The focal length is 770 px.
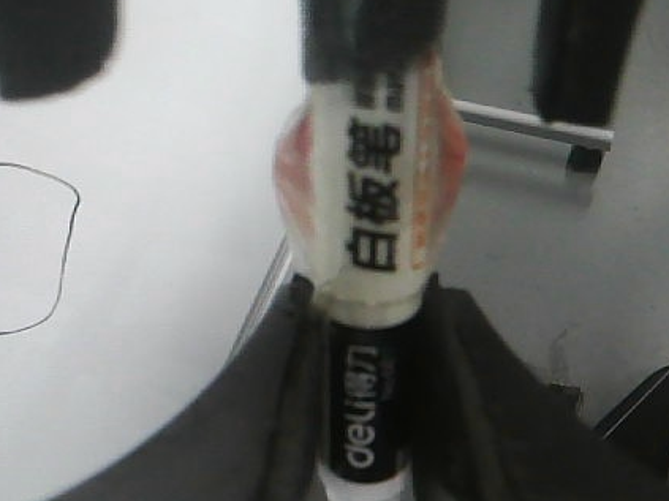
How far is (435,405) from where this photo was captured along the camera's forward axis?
0.331 ft

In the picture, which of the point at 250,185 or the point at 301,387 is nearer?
the point at 301,387

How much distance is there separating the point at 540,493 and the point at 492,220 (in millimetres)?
1274

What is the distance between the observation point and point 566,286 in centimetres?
123.5

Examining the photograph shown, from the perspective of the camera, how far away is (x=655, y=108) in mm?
1367

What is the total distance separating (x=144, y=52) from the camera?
0.410m

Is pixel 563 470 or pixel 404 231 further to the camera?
pixel 404 231

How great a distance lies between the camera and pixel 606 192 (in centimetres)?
130.3

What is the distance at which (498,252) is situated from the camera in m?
1.285

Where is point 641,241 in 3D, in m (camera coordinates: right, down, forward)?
(0.500, -0.015, 1.250)

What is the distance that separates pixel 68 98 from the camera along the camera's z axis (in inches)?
15.15

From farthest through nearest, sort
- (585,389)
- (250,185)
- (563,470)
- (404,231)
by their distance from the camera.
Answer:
(585,389), (250,185), (404,231), (563,470)

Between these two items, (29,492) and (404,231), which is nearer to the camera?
(404,231)

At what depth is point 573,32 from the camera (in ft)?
0.248

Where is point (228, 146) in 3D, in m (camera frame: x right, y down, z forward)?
(-0.061, -0.060, 0.444)

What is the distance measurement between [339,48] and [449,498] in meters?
0.053

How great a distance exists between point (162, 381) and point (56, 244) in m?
0.093

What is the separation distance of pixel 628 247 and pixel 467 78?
0.490m

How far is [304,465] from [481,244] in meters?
1.245

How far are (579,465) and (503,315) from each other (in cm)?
118.5

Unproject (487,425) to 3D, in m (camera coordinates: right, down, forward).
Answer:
(0.016, 0.018, 0.082)

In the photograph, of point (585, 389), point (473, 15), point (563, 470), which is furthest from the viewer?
point (473, 15)

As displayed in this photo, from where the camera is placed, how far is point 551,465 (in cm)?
7.5
